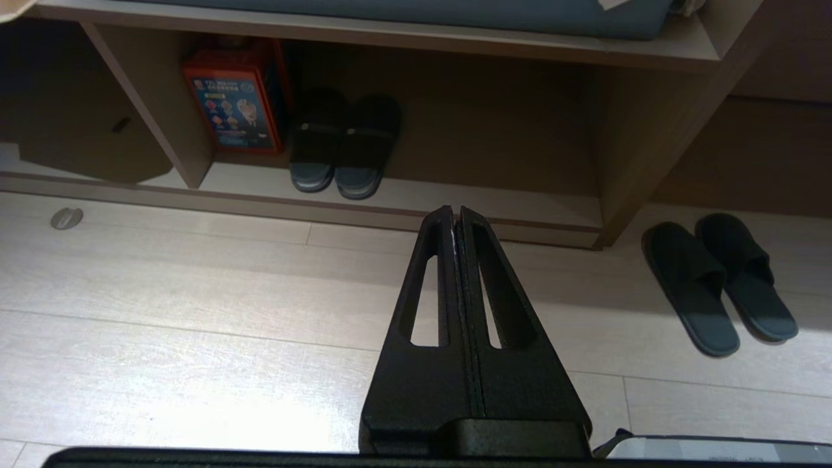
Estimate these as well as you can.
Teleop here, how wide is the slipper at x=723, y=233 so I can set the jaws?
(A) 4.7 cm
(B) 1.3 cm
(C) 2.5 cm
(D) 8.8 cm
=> D
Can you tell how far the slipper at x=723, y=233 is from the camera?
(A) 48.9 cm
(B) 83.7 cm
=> B
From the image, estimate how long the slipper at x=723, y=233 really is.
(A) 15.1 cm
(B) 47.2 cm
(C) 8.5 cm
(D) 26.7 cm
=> D
